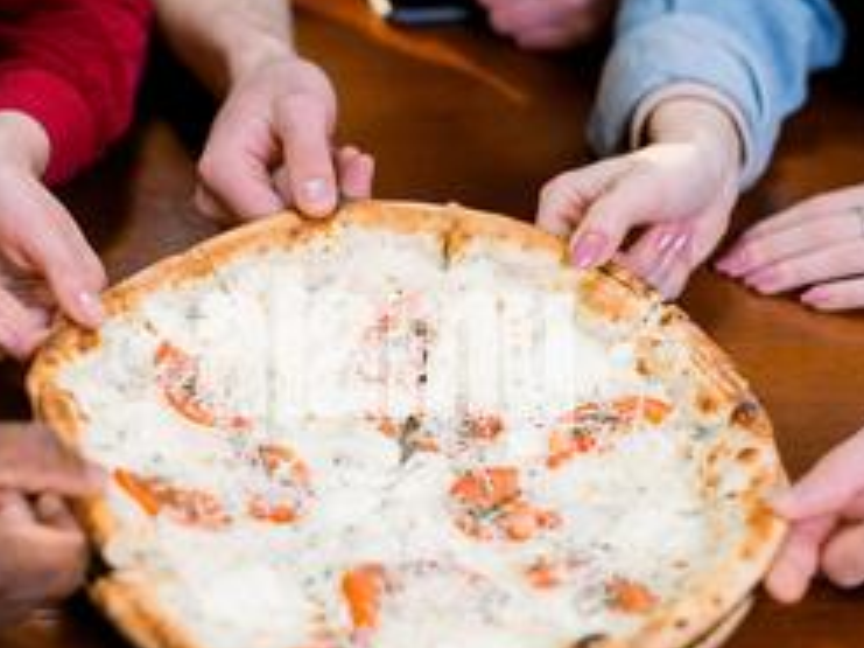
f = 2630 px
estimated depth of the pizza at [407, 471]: 1.077 metres
